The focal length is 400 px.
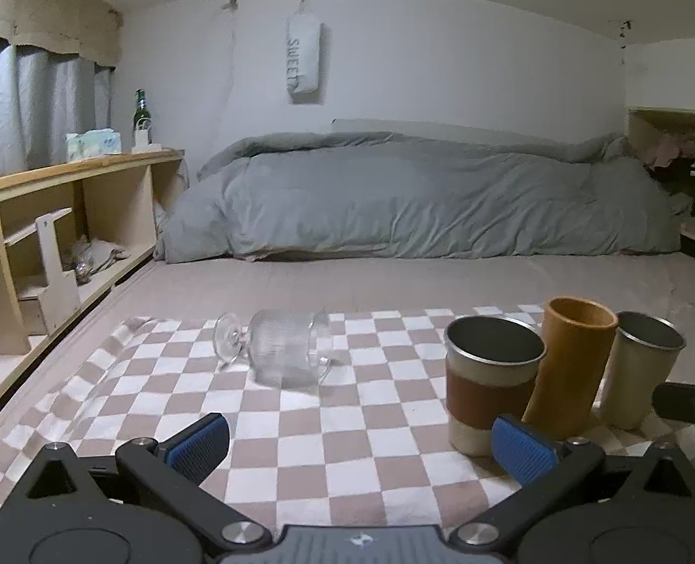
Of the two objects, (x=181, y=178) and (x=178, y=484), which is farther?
(x=181, y=178)

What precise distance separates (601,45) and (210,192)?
1818mm

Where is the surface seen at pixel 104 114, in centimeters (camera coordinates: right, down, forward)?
(-92.8, -66.9, 122.9)

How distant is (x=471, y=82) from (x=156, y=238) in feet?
4.194

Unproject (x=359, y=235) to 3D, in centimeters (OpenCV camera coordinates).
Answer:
(3.3, -12.9, 111.1)

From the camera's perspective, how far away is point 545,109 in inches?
56.47

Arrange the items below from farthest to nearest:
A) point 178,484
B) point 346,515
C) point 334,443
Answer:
point 334,443 > point 346,515 > point 178,484

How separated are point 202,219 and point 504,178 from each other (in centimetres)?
98.9

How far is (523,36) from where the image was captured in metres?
1.327

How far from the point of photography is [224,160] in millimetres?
1264

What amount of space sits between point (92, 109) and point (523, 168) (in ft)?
5.170

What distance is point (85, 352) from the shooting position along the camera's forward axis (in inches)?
21.41

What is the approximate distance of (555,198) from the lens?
124.3 cm

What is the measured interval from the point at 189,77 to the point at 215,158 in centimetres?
37.8

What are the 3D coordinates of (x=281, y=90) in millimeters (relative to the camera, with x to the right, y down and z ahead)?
(-245, -713, 1341)

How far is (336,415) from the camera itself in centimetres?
36.2

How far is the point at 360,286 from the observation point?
92.3 cm

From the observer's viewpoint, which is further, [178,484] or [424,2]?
[424,2]

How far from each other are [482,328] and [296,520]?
0.712 feet

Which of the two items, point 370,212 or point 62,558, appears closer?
point 62,558

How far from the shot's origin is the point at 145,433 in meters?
0.323

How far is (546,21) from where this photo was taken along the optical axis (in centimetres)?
130.5

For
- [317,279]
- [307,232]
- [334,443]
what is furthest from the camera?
[307,232]
